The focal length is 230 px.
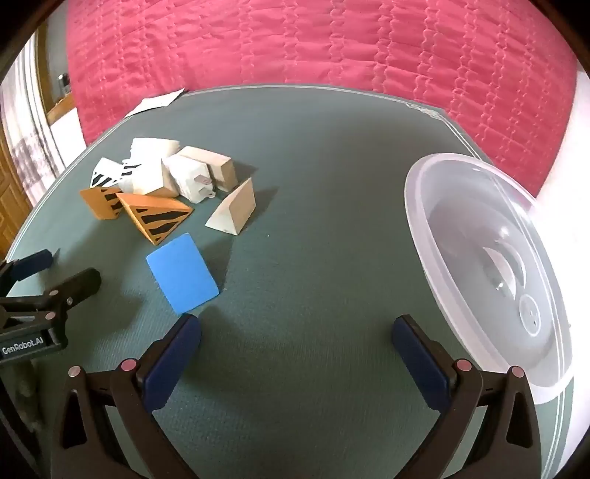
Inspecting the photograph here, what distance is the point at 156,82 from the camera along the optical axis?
15.82 inches

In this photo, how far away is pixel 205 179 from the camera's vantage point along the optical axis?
15.3cm

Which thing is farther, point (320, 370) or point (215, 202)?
point (215, 202)

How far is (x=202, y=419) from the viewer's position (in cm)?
7.8

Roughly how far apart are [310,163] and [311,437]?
0.198 m

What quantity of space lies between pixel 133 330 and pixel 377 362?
0.135 m

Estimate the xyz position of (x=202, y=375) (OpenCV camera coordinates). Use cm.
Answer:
(-4.6, 6.2, 9.2)

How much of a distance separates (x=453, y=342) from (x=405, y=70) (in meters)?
0.526

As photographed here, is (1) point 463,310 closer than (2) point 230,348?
Yes

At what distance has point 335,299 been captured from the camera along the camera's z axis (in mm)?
117

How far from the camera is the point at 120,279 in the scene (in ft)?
0.400

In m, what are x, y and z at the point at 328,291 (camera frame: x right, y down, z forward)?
(0.018, 0.023, 0.120)

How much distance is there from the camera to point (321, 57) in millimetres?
357

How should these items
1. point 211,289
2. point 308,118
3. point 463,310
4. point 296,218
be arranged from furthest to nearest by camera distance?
1. point 308,118
2. point 296,218
3. point 211,289
4. point 463,310

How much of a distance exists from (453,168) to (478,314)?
120mm

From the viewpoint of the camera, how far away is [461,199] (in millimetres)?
156

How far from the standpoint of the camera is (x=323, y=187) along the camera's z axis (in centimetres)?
17.1

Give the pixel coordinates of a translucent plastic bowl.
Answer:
(435, 235)

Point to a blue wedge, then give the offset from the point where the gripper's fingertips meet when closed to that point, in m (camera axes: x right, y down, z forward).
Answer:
(183, 275), offset (-0.060, -0.023, -0.021)
